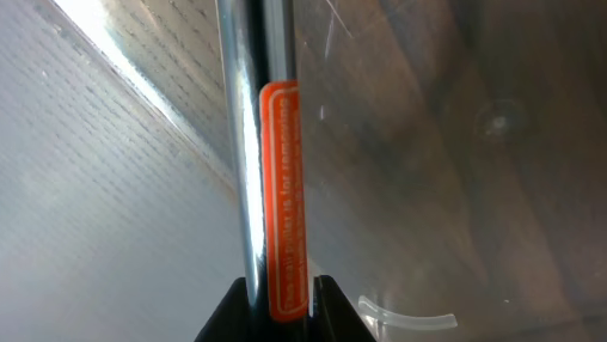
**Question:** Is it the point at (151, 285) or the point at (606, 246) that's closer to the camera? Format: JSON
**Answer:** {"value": "point at (606, 246)"}

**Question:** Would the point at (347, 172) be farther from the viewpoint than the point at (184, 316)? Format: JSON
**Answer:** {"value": false}

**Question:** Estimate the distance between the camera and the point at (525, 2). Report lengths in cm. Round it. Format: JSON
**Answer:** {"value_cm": 9}

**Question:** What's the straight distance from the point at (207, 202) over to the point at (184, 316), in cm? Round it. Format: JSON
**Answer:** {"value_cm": 7}

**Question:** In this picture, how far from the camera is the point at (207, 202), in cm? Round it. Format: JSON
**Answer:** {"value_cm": 14}

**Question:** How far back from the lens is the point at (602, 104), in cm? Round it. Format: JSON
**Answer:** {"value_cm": 10}

